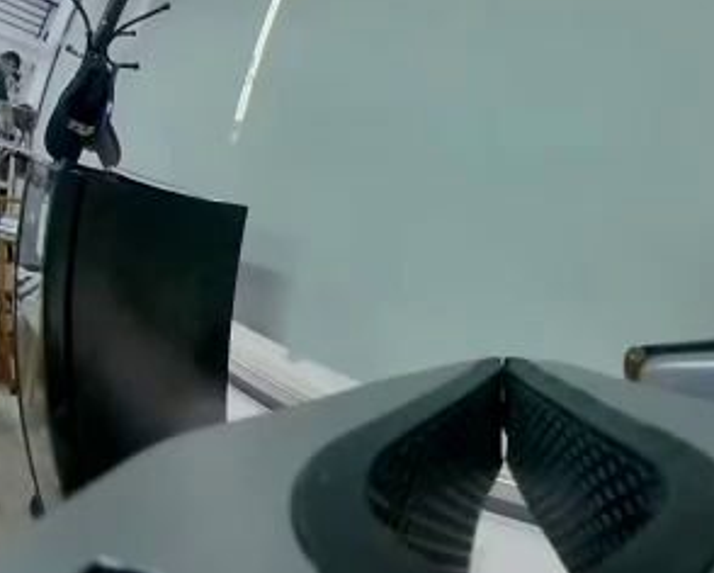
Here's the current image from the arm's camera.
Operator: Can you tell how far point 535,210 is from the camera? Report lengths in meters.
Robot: 0.648 m
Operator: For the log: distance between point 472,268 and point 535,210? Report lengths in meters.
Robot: 0.182 m
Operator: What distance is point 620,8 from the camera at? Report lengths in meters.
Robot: 0.472 m
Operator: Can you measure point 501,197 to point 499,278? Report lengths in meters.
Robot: 0.167 m
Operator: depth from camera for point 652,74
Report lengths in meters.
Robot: 0.459 m
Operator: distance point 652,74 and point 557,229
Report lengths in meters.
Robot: 0.381 m
